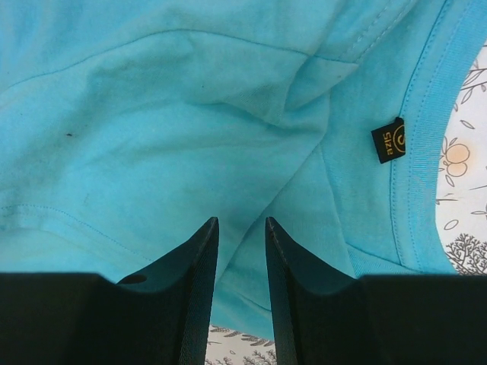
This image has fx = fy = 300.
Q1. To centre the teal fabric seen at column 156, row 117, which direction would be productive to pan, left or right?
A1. Left.

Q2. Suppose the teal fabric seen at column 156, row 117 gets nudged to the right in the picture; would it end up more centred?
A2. Yes.

